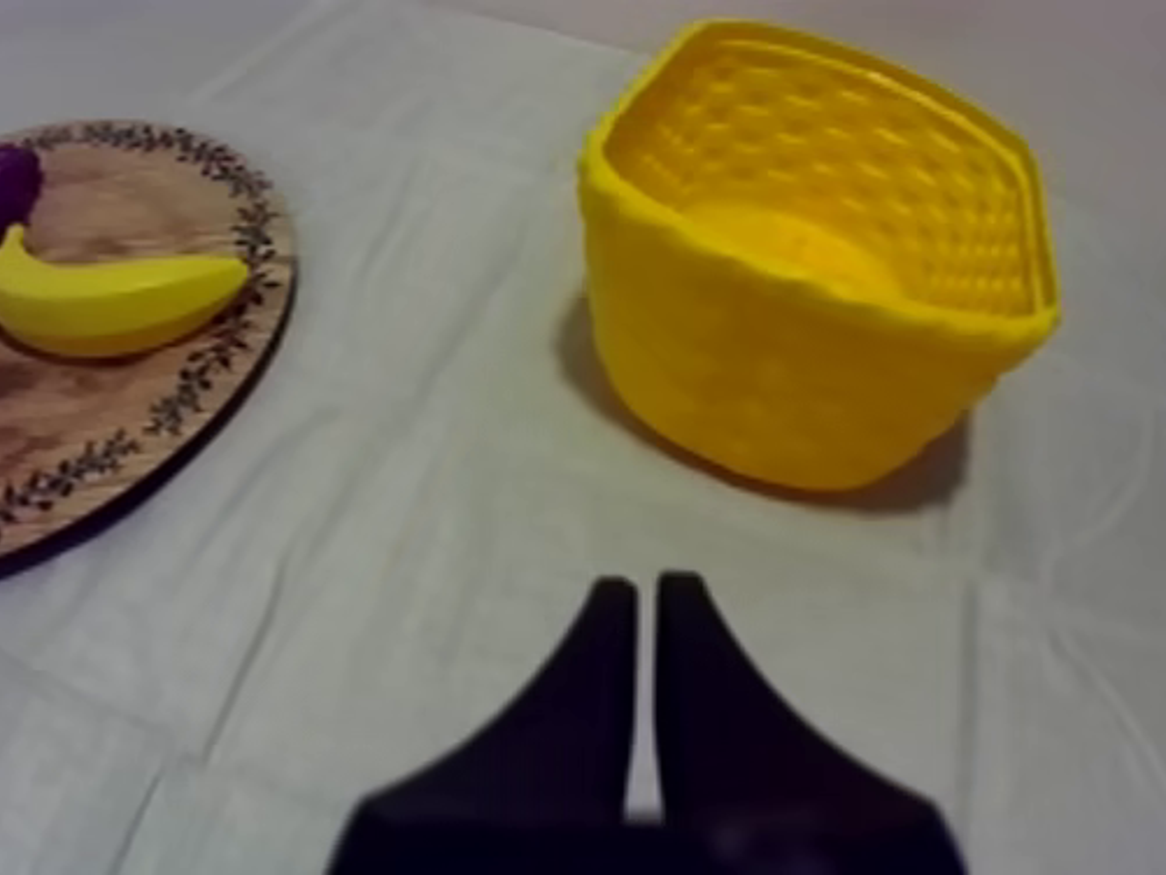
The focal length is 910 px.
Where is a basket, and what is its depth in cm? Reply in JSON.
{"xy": [806, 280], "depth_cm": 27.3}
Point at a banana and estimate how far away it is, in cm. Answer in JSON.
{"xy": [105, 299], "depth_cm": 29.5}
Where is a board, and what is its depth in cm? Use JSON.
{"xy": [131, 431], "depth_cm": 29.0}
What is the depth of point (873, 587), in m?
0.337
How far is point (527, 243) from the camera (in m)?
0.425
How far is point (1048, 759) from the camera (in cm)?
30.0
